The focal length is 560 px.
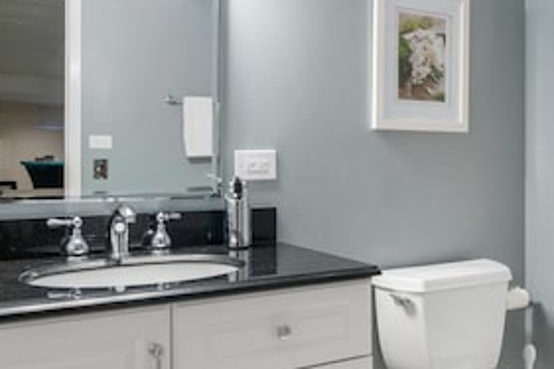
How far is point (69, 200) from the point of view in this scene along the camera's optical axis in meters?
1.55

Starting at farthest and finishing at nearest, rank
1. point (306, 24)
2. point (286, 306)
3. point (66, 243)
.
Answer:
point (306, 24) > point (66, 243) > point (286, 306)

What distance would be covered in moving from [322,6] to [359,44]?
7.1 inches

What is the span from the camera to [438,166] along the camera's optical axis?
2059mm

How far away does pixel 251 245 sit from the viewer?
1701 mm

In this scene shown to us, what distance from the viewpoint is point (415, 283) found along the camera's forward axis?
172cm

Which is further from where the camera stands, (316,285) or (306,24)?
(306,24)

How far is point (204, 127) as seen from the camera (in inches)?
66.7

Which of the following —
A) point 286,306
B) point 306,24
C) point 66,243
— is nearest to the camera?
point 286,306

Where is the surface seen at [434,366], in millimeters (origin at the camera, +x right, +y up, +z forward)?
(500, -570, 1730)

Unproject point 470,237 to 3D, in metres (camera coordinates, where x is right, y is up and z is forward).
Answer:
(0.75, -0.20, 2.12)

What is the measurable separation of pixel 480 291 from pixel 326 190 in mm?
605

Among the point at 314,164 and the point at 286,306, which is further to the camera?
the point at 314,164

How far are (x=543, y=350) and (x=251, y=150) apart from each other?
142 centimetres

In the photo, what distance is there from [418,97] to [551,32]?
0.63 metres

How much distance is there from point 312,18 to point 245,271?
94 cm

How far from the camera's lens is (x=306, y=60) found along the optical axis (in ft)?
6.02

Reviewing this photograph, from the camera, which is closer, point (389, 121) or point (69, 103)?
point (69, 103)

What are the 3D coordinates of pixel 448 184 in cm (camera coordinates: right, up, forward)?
(65, 0, 208)

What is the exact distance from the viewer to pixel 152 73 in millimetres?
1640

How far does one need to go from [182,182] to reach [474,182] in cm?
113

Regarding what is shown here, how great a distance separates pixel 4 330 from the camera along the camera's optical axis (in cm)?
98

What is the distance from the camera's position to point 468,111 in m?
2.09
